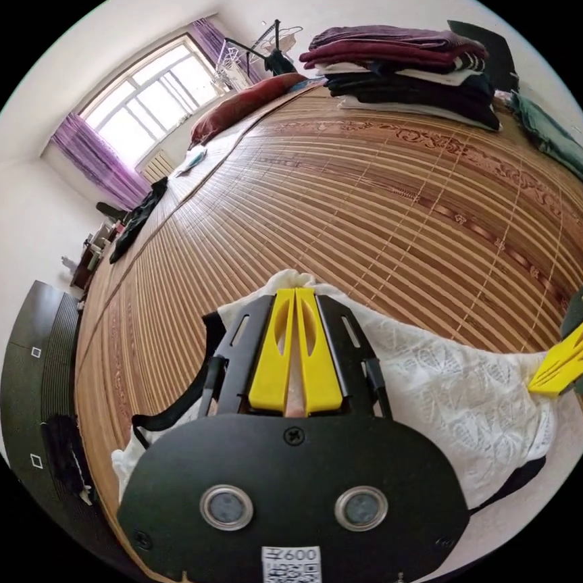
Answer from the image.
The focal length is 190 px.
1. Do you think the spot at pixel column 346, row 291 or the spot at pixel column 250, row 255 is closer to the camera?
The spot at pixel column 346, row 291
2. Am I right that the spot at pixel column 358, row 178 is closer to the camera than the spot at pixel column 444, row 293, or not? Return a boolean.
False
3. Estimate depth: the spot at pixel column 153, row 369. Round it.
24 cm
4. At what distance from the camera does the spot at pixel column 165, row 164 appear? Round it.
273 cm
